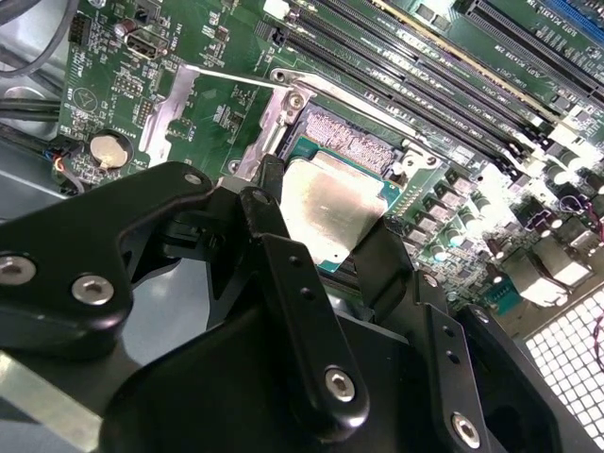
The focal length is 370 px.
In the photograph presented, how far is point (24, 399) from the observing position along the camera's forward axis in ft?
0.190

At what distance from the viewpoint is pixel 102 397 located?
0.189ft

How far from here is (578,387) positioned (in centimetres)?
20.1

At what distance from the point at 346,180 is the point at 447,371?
88mm

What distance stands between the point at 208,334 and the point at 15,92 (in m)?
0.220

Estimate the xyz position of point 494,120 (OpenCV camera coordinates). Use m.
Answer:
(0.100, -0.054, 0.191)

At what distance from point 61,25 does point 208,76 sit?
0.062 m

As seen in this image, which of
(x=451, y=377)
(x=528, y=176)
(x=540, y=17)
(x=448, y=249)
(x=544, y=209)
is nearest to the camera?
(x=451, y=377)

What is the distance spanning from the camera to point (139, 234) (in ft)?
0.282

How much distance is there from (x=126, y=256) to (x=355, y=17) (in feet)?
0.469

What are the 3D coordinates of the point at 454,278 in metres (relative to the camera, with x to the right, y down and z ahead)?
(0.107, 0.038, 0.259)

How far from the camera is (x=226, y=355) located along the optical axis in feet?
0.224

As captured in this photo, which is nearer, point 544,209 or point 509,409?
point 509,409

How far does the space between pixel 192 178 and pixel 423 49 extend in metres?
0.128

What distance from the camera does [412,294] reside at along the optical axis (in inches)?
4.54

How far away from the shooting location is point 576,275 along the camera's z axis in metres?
0.216

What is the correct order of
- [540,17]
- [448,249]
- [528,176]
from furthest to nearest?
[448,249]
[528,176]
[540,17]

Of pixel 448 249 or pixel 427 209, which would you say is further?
pixel 448 249

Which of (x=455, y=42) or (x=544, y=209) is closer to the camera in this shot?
(x=455, y=42)

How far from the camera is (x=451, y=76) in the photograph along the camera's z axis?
17.9 centimetres

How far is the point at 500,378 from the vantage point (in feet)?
0.327

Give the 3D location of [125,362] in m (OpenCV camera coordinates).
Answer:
(-0.030, 0.024, 0.064)

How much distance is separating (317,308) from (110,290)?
40mm
